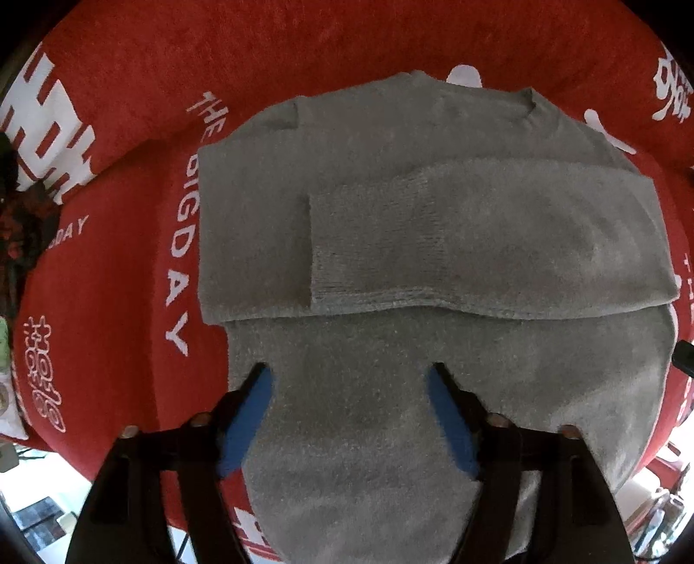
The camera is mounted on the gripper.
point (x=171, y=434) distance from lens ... 7 centimetres
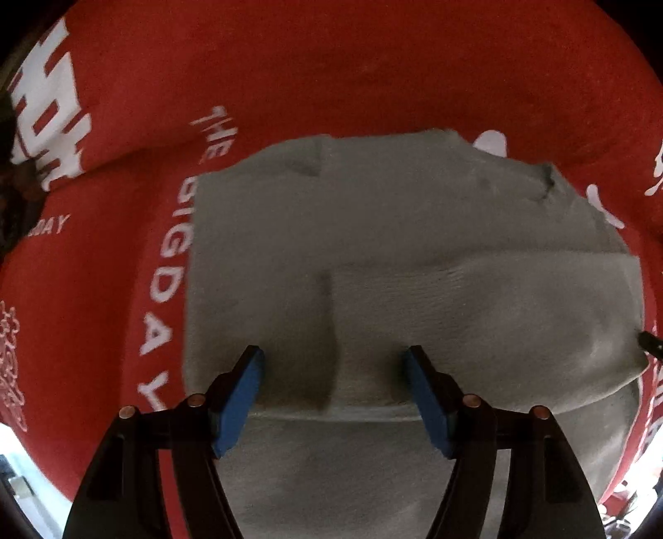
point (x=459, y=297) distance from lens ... 12 centimetres
